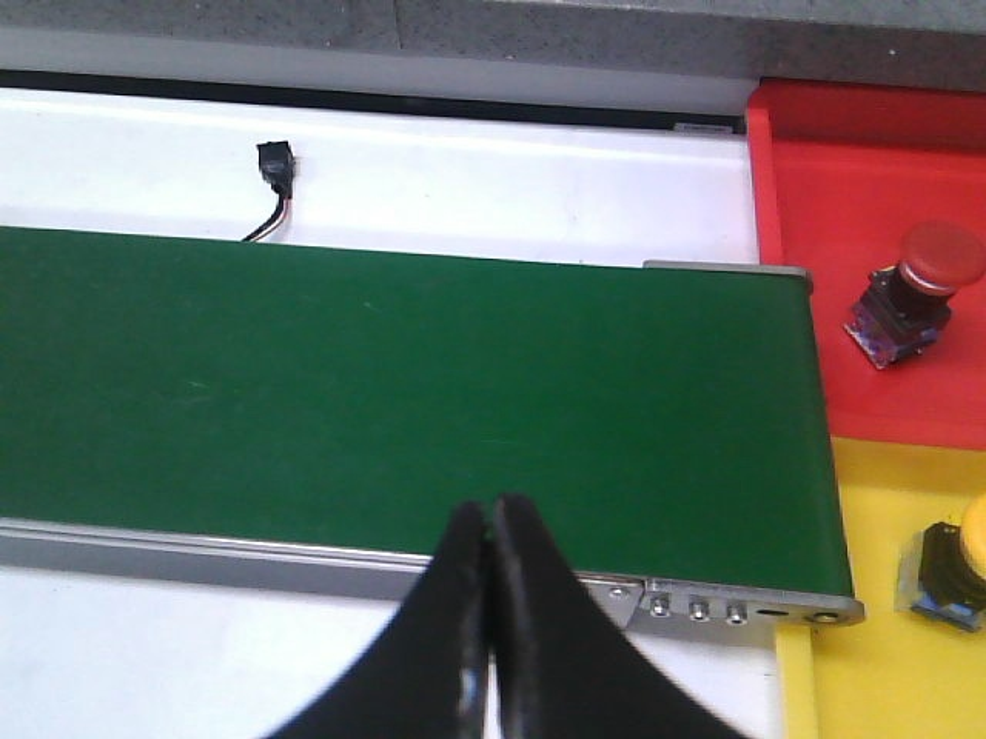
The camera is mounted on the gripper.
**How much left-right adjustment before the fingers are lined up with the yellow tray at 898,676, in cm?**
Right by 17.0cm.

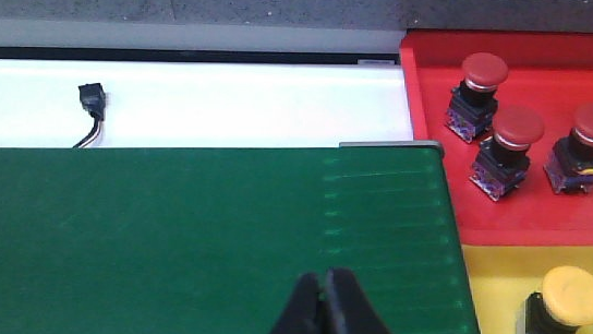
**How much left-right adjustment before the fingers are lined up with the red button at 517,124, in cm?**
Right by 14.1cm.

